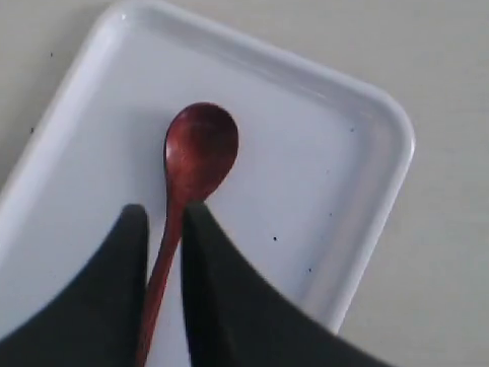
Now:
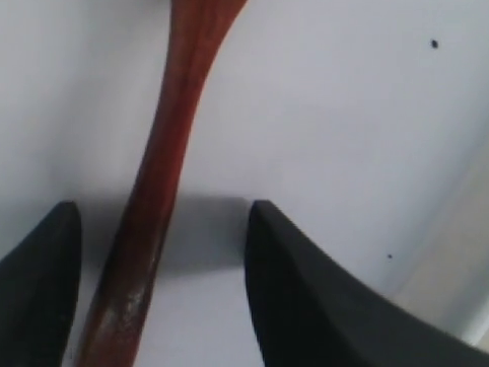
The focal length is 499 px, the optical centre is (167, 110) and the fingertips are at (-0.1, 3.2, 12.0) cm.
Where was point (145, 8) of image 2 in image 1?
[157, 213]
